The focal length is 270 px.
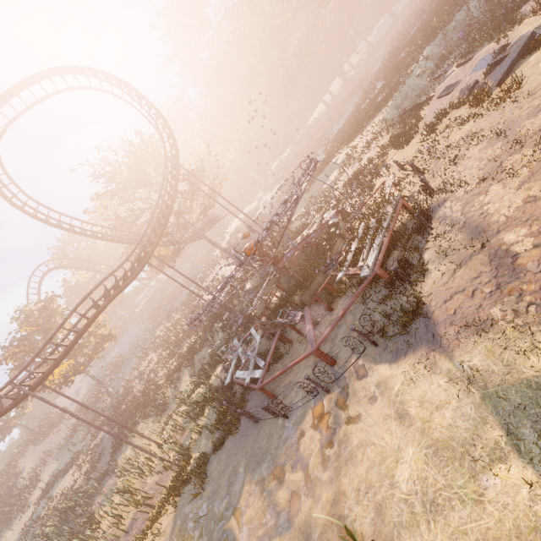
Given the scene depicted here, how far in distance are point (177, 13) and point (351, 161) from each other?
6181cm

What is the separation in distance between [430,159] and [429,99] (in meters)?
8.79

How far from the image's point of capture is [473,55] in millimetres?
15078

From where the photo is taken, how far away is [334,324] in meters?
8.38

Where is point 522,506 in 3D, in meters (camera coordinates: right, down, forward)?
(3.18, 2.98, 3.41)

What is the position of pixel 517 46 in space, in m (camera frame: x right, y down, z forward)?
(9.56, -8.65, 10.46)

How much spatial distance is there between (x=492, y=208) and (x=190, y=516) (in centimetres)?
1427

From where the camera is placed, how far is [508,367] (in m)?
4.46

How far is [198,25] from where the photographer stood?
183 ft

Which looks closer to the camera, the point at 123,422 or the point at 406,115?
the point at 406,115

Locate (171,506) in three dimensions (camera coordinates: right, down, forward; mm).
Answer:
(-4466, 10625, 12164)

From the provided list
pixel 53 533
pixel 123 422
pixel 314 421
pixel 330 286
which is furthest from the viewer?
pixel 123 422

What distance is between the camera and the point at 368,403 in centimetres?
658

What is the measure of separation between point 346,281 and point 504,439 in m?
6.59

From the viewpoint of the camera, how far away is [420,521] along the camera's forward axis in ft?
13.8

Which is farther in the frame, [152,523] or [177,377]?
[177,377]

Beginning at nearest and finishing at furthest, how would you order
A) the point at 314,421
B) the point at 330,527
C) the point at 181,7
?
the point at 330,527, the point at 314,421, the point at 181,7

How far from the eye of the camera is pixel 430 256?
299 inches

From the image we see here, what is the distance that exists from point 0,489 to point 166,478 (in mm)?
50146

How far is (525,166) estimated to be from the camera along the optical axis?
21.7ft

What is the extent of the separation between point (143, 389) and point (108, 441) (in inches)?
220

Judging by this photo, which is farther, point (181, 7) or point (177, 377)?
point (181, 7)

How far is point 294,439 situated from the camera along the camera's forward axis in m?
8.04
